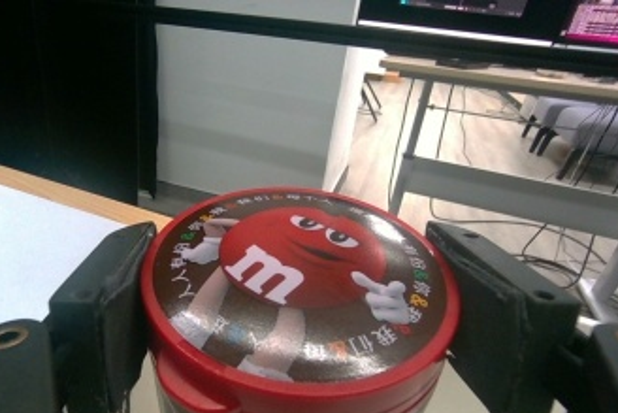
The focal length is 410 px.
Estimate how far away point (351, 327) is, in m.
0.07
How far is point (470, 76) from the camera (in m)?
1.02
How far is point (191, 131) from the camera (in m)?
1.73
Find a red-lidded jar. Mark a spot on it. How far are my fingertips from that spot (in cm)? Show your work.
Where the fingertips would meet: at (285, 249), depth ~ 11.2 cm
Red-lidded jar: at (302, 297), depth ~ 6.8 cm
Ahead = object depth - fingertip depth = 6.8 - 11.2 = -4.4 cm
Right of the fingertips ~ -0.1 cm
Down from the fingertips ~ 0.5 cm
Total distance = sqrt(ahead**2 + right**2 + down**2) = sqrt((-4.4)**2 + (-0.1)**2 + 0.5**2) = 4.4 cm
